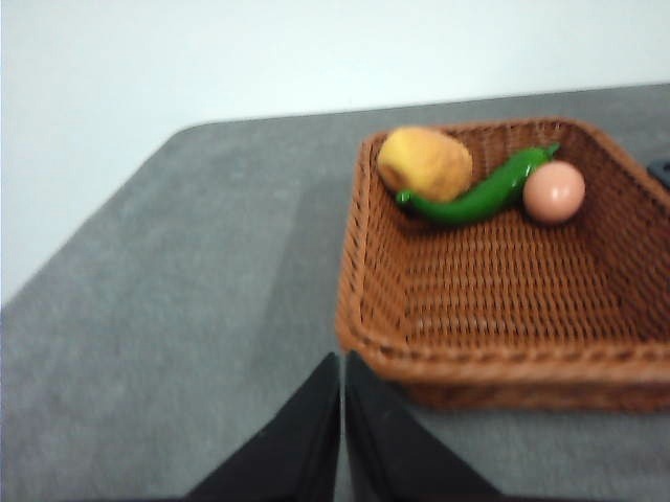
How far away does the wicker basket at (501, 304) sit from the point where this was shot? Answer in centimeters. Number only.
30.1
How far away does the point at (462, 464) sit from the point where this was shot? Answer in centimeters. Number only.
7.4
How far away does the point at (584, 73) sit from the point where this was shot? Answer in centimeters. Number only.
67.5
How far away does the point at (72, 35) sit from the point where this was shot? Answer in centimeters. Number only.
65.5
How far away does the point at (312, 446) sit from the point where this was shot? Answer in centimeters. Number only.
8.1
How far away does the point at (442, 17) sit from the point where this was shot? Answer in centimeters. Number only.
64.0
